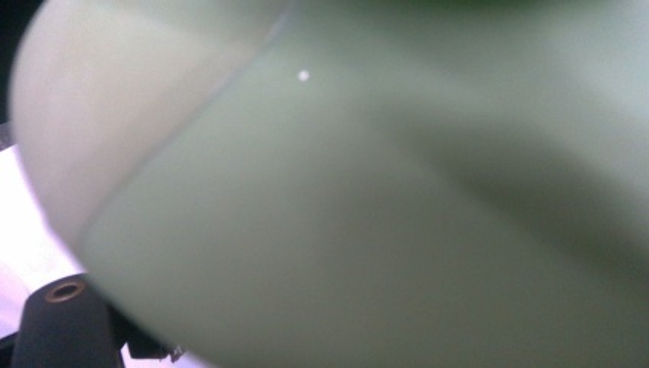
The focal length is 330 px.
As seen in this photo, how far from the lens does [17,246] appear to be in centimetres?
28.7

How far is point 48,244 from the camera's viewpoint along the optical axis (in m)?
0.29

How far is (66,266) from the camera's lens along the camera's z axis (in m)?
0.28

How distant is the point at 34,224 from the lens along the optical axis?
301 millimetres
